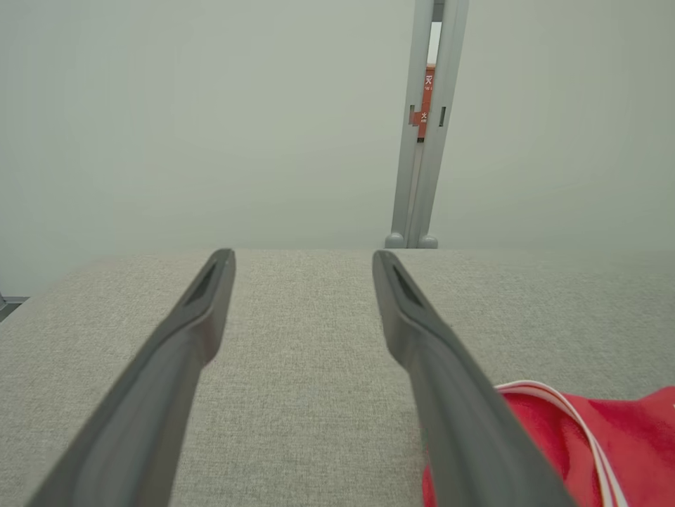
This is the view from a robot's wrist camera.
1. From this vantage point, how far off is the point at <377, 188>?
71.2 cm
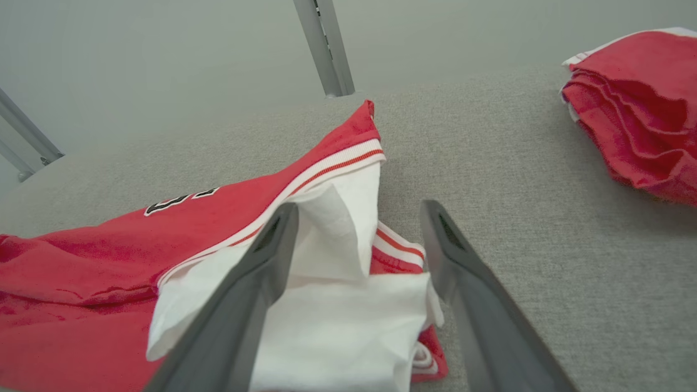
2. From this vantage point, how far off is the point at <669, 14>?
47.9 cm
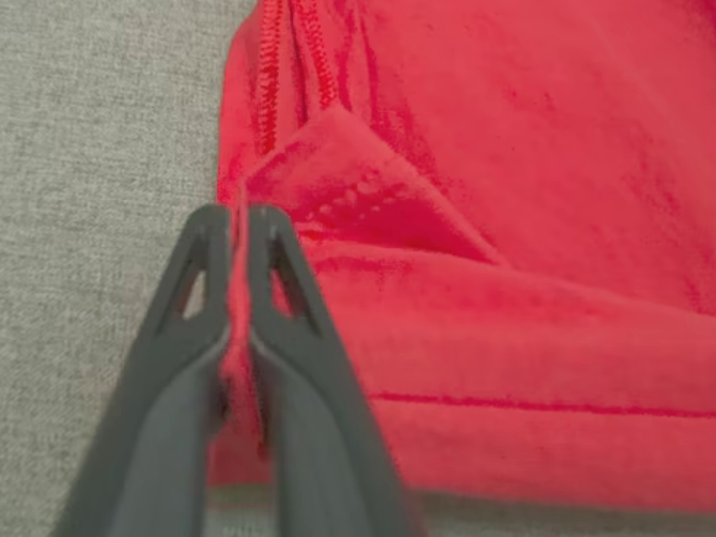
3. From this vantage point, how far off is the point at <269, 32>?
19.3 cm
